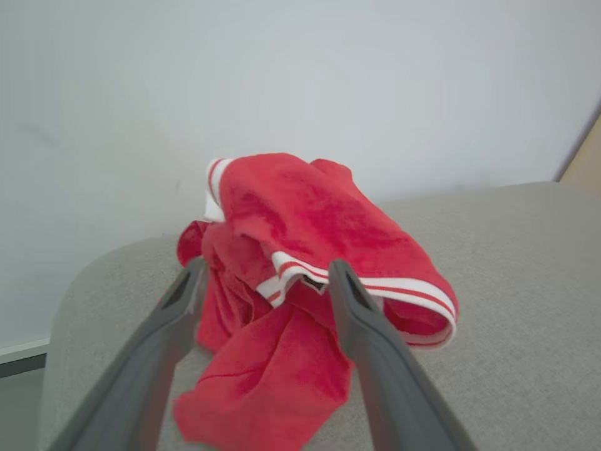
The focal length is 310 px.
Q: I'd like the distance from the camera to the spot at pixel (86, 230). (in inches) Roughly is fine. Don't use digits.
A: Seventeen inches.
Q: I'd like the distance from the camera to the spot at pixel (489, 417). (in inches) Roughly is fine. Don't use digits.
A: Eight inches.
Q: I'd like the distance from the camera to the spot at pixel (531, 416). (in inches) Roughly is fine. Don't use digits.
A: Eight inches.
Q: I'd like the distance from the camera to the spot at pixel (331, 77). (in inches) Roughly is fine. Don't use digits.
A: Nineteen inches.
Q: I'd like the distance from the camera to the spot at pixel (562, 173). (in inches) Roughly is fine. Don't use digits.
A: Thirty-eight inches.
